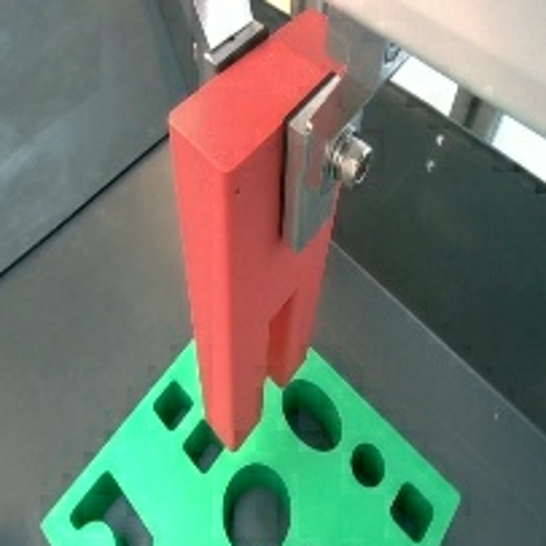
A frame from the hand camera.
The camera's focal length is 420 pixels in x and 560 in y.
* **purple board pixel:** purple board not found
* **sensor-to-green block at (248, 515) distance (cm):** 36.0
